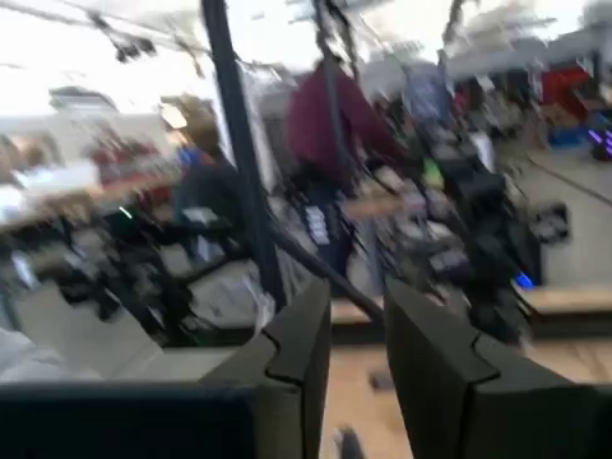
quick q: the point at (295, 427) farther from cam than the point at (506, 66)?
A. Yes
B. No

B.

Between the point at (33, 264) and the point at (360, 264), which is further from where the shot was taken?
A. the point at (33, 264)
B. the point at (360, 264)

A.

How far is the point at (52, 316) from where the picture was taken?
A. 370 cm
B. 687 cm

A.

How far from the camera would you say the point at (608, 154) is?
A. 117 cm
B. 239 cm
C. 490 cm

C.

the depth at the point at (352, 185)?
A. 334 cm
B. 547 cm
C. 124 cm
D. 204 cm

D.

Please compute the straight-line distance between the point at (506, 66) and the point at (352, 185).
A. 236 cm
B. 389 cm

B.

